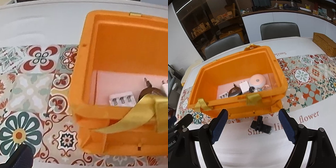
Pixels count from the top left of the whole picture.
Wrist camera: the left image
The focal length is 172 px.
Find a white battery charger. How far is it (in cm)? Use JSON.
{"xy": [122, 100], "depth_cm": 31.0}
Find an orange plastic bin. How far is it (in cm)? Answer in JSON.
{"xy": [161, 52], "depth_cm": 30.6}
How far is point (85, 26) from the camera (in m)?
0.233
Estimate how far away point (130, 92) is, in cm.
31.3
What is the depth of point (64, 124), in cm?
30.4
